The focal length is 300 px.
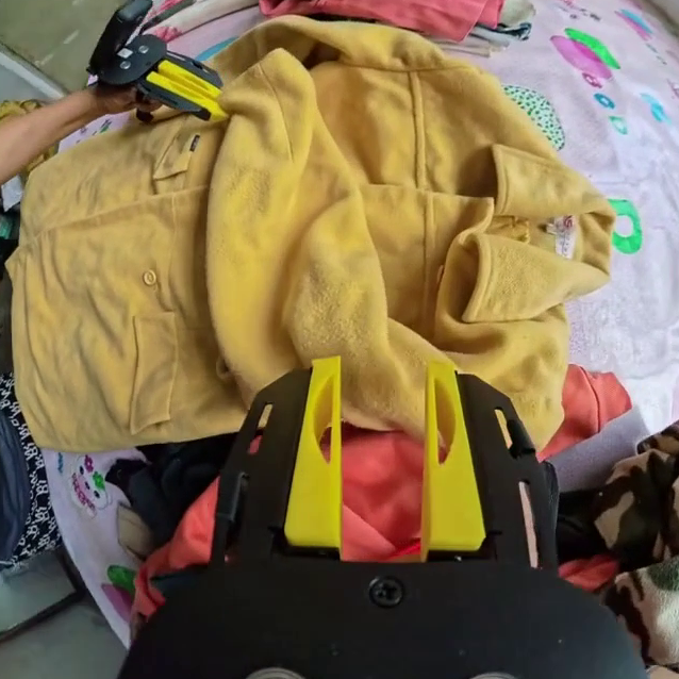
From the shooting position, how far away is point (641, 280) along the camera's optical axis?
303mm

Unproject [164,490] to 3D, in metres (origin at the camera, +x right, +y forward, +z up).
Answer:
(-0.256, 0.356, -0.207)

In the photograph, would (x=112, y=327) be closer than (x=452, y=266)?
No

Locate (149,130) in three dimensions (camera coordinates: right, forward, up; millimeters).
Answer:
(-370, 426, 394)

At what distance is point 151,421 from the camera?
331 mm

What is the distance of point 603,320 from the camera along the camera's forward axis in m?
0.313

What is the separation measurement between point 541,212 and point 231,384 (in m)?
0.424

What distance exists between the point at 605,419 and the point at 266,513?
0.419 m

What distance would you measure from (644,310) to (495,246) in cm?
32.0

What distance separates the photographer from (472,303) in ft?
0.826

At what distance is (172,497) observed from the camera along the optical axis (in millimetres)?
348

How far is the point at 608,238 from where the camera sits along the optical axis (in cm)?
28.5

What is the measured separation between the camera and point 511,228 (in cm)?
31.2

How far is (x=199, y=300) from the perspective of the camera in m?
0.358

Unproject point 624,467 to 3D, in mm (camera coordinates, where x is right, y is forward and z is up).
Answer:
(352, 239, -158)

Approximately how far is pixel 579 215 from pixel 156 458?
2.239 ft

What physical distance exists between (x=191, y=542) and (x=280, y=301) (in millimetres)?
289

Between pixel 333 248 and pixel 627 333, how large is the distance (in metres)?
0.431

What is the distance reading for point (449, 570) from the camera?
42mm

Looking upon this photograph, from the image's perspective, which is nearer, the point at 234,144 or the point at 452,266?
the point at 452,266
